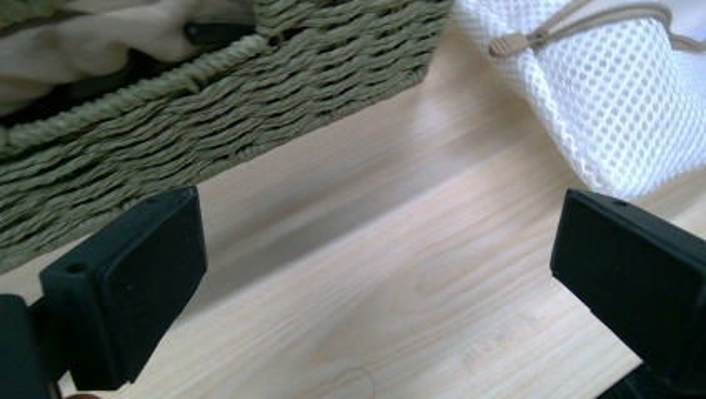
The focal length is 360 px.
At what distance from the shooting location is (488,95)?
7.96 inches

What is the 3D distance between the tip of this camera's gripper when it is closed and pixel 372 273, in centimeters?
6.2

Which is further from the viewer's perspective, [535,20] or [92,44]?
[535,20]

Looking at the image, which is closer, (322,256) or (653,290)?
(653,290)

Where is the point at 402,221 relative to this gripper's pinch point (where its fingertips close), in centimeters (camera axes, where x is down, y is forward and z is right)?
(0.9, 6.3, 1.4)

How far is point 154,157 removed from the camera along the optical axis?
14.4 cm

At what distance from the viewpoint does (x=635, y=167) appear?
168 mm

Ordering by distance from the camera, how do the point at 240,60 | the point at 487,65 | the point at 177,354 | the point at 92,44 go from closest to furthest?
the point at 92,44
the point at 240,60
the point at 177,354
the point at 487,65

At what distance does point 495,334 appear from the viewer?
15.7 centimetres

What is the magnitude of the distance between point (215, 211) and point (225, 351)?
0.064m

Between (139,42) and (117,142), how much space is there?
41 millimetres

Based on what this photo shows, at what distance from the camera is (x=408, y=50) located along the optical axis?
0.566 ft

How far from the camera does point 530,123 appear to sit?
0.647ft

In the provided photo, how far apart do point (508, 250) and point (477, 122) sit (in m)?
0.071

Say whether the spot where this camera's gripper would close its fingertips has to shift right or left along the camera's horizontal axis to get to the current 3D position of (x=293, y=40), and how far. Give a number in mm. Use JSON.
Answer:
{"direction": "left", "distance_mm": 31}

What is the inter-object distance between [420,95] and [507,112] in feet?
0.159

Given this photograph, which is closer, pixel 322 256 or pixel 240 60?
pixel 240 60

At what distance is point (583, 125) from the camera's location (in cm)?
17.1

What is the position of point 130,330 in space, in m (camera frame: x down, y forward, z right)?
(0.024, 0.065, -0.040)

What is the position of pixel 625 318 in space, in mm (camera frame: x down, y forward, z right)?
(25, 74, 56)

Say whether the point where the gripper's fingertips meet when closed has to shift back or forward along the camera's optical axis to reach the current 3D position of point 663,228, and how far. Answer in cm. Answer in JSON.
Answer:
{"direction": "back", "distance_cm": 4.1}

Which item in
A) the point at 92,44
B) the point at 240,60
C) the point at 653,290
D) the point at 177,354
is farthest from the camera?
the point at 177,354

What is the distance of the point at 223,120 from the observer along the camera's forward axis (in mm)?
146

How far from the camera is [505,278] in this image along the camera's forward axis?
166mm

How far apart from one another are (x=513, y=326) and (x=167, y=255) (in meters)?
0.144

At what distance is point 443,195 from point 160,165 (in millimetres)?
130

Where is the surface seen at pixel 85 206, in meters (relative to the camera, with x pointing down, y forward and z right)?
(0.003, 0.150, -0.112)
